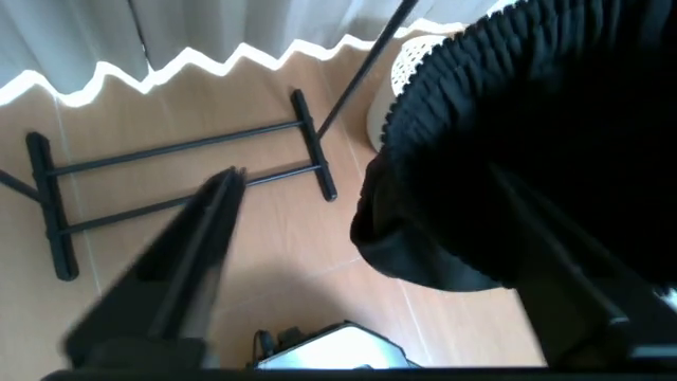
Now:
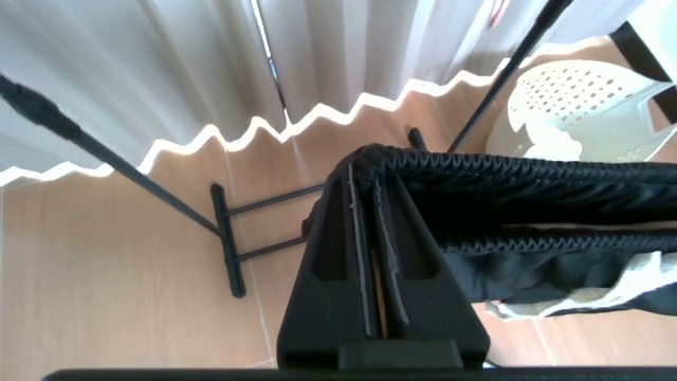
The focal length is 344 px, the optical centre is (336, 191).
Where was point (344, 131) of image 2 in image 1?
[219, 83]
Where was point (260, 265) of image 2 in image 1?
[101, 237]
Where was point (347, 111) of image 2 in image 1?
[223, 61]
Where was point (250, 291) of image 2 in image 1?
[85, 271]
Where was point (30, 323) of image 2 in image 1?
out of view
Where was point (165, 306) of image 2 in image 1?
out of view
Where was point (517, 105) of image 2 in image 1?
[399, 76]
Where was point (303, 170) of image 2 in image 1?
[169, 125]
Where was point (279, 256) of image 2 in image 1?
[130, 227]
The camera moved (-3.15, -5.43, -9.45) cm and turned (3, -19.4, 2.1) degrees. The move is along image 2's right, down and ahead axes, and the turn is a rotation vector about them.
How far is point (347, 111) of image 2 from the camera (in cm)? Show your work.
Same point in image 1: (223, 61)
Lens distortion: small
Without the rotation = (223, 61) rotated by (-3, 19.4, -2.1) degrees = (340, 89)
Parallax in y = 89 - 111 = -22 px
Pixels from centre = 89 - 191 = -102 px
Depth = (focal length * move down - pixels from centre * move ahead) / parallax = (344 * (-5.43) - (-102) * (-9.45)) / (-22) = (-1867.92 - 963.9) / (-22) = -2831.82 / (-22) = 128.7 cm
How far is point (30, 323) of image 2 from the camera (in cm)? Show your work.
Same point in image 1: out of view, so can't triangulate
Estimated depth ≈ 109.4 cm
